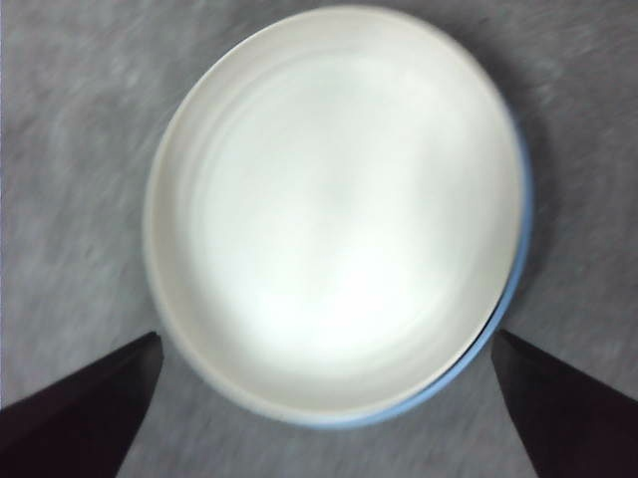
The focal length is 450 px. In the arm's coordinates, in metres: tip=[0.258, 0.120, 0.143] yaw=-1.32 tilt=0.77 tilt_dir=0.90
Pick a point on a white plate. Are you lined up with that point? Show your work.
White plate: at (334, 209)
Going straight down, the gripper lands at: (437, 343)
Gap right in the picture ≈ -0.057 m
Gap up in the picture ≈ 0.073 m
Picture right, in the arm's axes = (cos(yaw), sin(yaw)) = (cos(-1.32), sin(-1.32)) = (0.248, -0.969)
Picture up, in the arm's axes = (-sin(yaw), cos(yaw)) = (0.969, 0.248)
Move = gap right · picture right + gap up · picture up = -0.057 · (0.248, -0.969) + 0.073 · (0.969, 0.248) = (0.057, 0.073) m
Target = tip + move = (0.258, 0.120) + (0.057, 0.073) = (0.315, 0.193) m
Distance to move = √(0.057² + 0.073²) = 0.093 m
Lined up (within 0.02 m)? 0.093 ≥ 0.02, so no
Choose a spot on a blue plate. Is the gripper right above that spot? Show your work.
Blue plate: at (498, 319)
Going straight down, the gripper lands at: (437, 343)
Gap right in the picture ≈ 0.027 m
Gap up in the picture ≈ 0.011 m
Picture right, in the arm's axes = (cos(yaw), sin(yaw)) = (cos(-1.32), sin(-1.32)) = (0.248, -0.969)
Picture up, in the arm's axes = (-sin(yaw), cos(yaw)) = (0.969, 0.248)
Move = gap right · picture right + gap up · picture up = 0.027 · (0.248, -0.969) + 0.011 · (0.969, 0.248) = (0.017, -0.023) m
Target = tip + move = (0.258, 0.120) + (0.017, -0.023) = (0.275, 0.097) m
Distance to move = √(0.017² + (-0.023)²) = 0.029 m
Lined up (within 0.02 m)? 0.029 ≥ 0.02, so no
